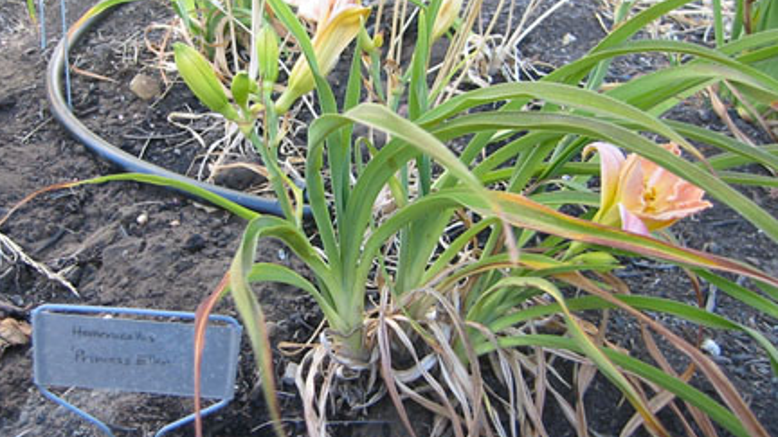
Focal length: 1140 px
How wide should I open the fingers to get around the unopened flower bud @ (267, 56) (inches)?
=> 0.6 inches.
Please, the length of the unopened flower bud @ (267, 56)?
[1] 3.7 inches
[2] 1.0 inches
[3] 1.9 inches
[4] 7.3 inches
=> 3
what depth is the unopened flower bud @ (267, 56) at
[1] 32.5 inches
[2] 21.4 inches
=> 1
